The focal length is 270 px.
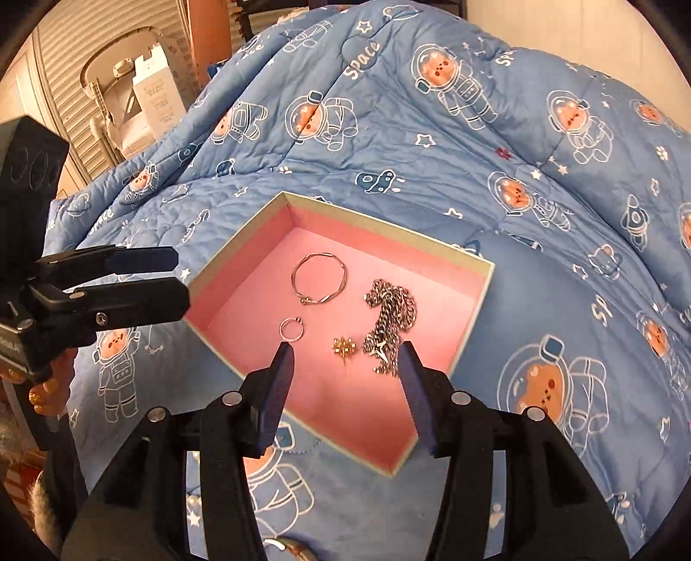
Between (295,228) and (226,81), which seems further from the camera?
(226,81)

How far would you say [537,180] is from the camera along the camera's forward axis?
263 millimetres

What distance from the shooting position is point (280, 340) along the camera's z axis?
0.205 m

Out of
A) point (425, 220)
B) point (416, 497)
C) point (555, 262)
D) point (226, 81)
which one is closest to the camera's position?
point (416, 497)

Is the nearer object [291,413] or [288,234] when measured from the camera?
[291,413]

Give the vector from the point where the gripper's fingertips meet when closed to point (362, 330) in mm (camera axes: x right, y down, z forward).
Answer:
(12, 3, 72)

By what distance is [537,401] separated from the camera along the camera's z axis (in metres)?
0.138

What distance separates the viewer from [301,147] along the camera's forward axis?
0.343 meters

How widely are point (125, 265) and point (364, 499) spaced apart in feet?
0.742

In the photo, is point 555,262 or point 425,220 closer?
point 555,262

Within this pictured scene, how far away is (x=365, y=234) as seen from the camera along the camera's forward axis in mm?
222

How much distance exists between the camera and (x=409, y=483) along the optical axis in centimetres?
12.8

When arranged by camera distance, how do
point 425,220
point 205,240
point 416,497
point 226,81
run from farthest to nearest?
point 226,81 → point 205,240 → point 425,220 → point 416,497

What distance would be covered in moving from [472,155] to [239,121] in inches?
13.20

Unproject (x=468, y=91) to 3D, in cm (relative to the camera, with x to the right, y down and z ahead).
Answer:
(16.0, -24.2, 25.2)

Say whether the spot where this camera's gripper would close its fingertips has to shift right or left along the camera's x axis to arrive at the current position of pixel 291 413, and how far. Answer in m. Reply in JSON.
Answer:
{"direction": "left", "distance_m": 0.029}

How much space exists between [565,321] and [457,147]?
255 millimetres

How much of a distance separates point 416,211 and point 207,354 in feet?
0.822

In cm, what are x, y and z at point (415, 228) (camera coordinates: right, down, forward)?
(7.0, -4.9, 25.4)

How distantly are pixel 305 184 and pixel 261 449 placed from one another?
12.59 inches

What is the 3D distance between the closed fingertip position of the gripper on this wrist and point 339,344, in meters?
0.068

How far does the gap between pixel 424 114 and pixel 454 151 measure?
0.223ft

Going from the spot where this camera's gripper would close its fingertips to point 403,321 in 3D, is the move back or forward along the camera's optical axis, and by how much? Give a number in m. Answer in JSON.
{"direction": "forward", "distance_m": 0.068}

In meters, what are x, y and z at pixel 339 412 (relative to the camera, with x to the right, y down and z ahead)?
(-0.003, 0.093, 0.168)

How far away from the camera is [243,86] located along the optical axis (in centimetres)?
34.3

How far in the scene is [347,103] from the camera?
0.306 metres

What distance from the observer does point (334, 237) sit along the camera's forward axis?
254 mm
